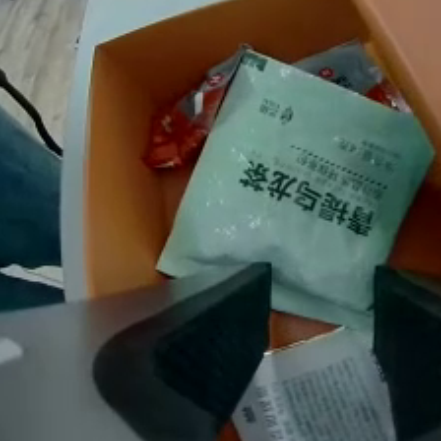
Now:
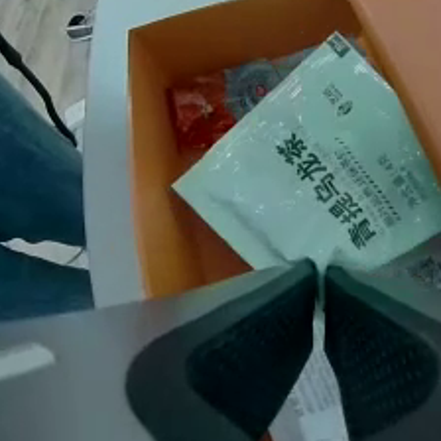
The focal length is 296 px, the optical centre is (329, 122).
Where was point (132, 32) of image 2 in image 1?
[101, 46]
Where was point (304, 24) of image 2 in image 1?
[300, 27]
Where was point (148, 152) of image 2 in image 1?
[112, 188]
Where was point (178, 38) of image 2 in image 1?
[152, 49]
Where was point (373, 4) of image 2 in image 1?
out of view
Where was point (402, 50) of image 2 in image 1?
[421, 54]
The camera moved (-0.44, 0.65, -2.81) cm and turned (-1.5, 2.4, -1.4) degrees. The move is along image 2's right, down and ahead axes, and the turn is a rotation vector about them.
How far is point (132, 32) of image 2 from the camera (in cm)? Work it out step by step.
Match in image 1: (101, 46)
Lens distortion: too large to triangulate
Estimated depth ~ 13.4 cm
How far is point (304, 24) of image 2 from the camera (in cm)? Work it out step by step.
Match in image 1: (300, 27)
Lens distortion: small
Without the rotation = (300, 27) rotated by (1.5, -2.4, 1.4) degrees = (290, 17)
Disparity in x = 290 - 304 = -14 px
Pixels from centre = 290 - 329 = -39 px
Depth = (focal length * move right - pixels from centre * move ahead) / disparity = (296 * (-0.44) - (-39) * (-2.81)) / (-14) = (-130.24 - 109.59) / (-14) = -239.83 / (-14) = 17.1 cm
